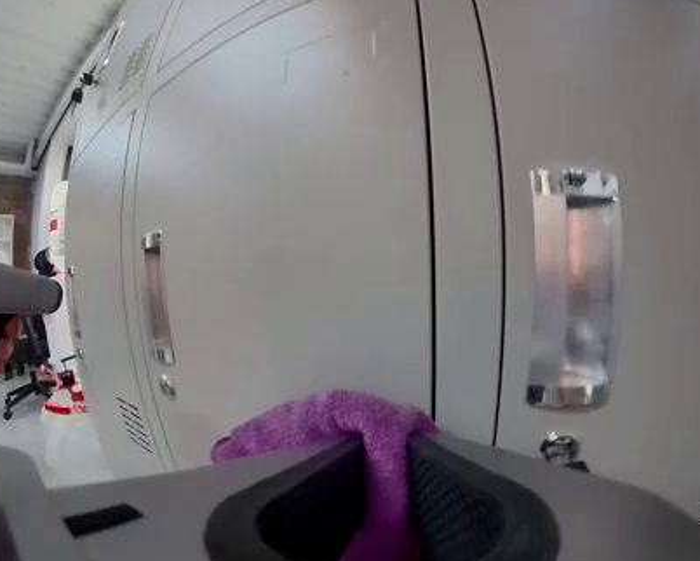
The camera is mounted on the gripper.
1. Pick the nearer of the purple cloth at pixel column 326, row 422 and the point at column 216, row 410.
The nearer to the camera, of the purple cloth at pixel column 326, row 422 and the point at column 216, row 410, is the purple cloth at pixel column 326, row 422.
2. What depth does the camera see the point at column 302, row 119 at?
The point at column 302, row 119 is at a depth of 13.5 cm.
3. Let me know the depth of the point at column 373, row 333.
The range from the camera to the point at column 373, row 333 is 12.4 cm.
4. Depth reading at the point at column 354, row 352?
The camera is separated from the point at column 354, row 352 by 12.8 cm.
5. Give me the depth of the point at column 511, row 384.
The camera sees the point at column 511, row 384 at a depth of 9.8 cm.
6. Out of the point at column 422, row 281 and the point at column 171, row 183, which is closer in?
In the comparison between the point at column 422, row 281 and the point at column 171, row 183, the closer to the camera is the point at column 422, row 281.
